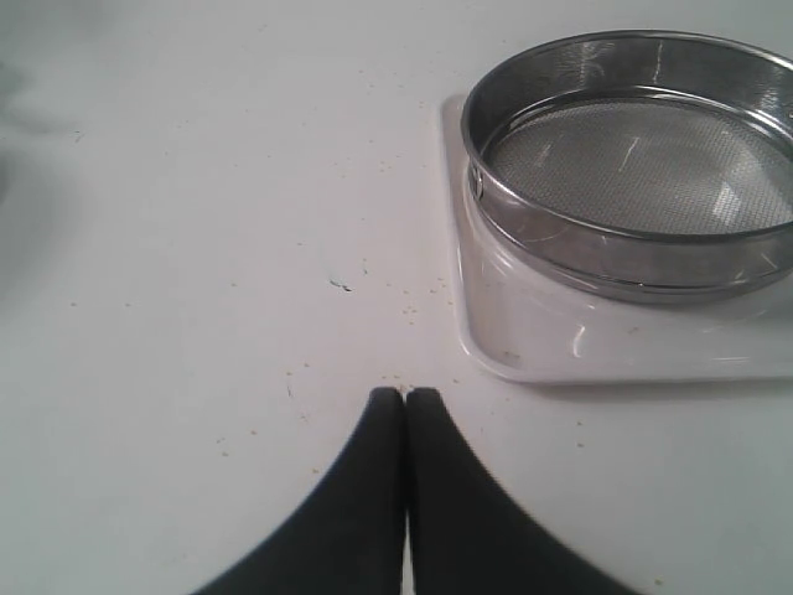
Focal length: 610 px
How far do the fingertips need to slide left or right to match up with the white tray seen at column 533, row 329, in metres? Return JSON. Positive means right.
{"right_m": 0.066}
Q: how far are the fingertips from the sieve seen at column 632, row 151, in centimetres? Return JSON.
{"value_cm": 32.9}
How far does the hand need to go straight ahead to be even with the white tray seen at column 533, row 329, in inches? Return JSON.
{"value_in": 6.7}
